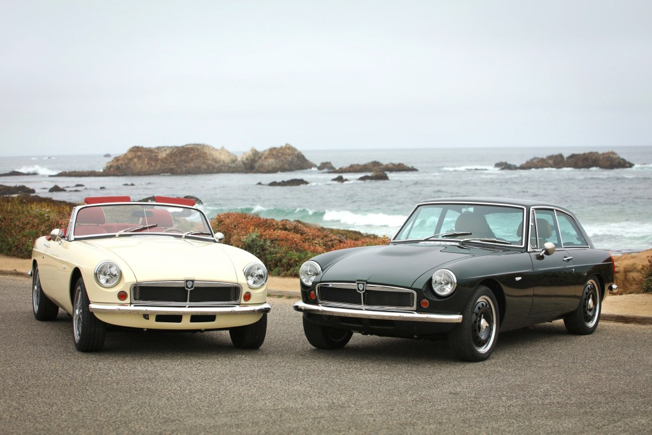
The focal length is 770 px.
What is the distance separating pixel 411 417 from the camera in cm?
543

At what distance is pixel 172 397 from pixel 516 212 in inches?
185

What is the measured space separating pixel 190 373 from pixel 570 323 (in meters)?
4.87

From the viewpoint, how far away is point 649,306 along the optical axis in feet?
37.8

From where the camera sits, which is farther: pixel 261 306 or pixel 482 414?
pixel 261 306

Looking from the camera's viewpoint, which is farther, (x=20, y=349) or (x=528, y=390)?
(x=20, y=349)

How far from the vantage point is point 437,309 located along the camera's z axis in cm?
723

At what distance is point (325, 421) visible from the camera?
5.31 meters

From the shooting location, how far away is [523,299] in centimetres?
815

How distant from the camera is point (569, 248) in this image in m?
9.48

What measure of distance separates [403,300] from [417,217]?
6.85 ft

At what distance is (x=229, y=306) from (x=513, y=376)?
9.33 ft

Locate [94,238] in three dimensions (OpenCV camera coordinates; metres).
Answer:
(-2.70, 0.24, 8.98)

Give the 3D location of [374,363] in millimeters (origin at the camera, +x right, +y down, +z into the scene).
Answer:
(475, 1429, 7523)

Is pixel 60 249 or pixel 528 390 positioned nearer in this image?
pixel 528 390

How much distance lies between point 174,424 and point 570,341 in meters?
5.41

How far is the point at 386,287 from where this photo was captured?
7.40 metres

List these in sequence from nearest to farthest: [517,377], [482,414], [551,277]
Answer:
[482,414] < [517,377] < [551,277]

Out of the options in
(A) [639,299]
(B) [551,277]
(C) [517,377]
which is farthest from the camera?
(A) [639,299]

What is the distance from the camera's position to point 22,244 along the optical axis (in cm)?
1938

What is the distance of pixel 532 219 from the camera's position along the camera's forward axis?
8.91m

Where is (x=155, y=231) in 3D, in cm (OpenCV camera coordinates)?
(-205, 17, 927)

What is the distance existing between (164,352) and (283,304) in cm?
418
